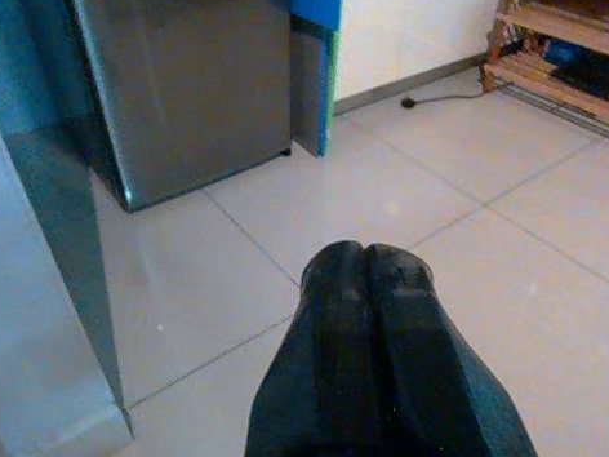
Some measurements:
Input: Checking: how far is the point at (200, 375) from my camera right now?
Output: Around 924 mm
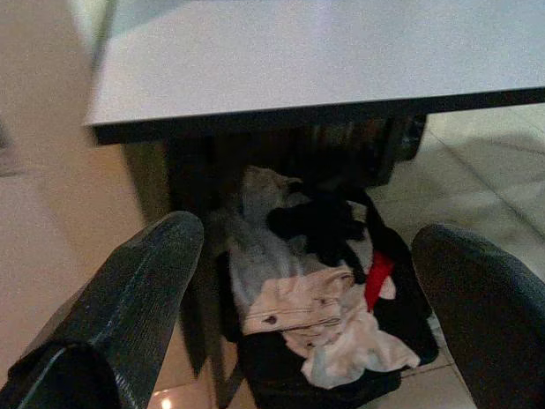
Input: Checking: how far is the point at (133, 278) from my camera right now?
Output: Around 67 mm
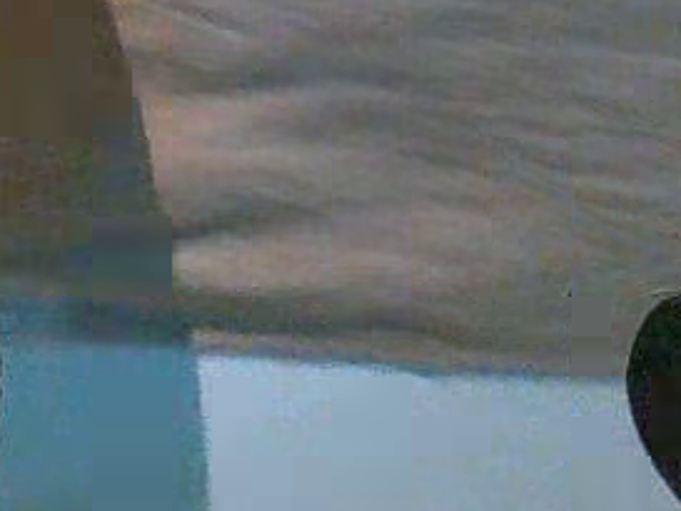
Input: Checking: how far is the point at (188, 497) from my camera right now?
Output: Around 477 mm
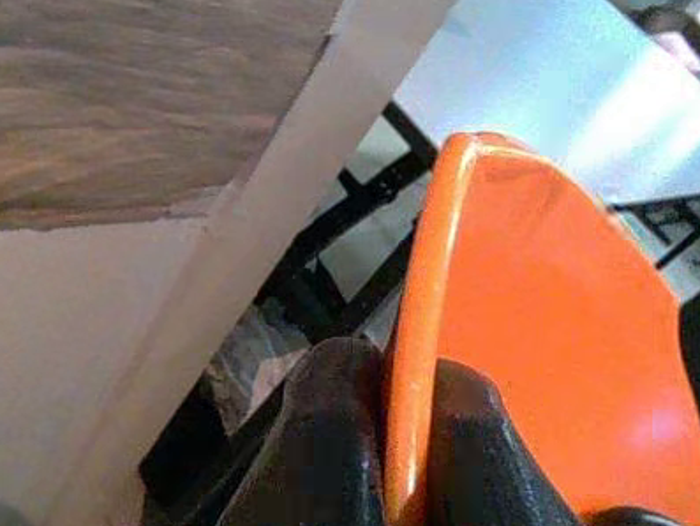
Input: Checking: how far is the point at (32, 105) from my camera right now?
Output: Around 347 mm
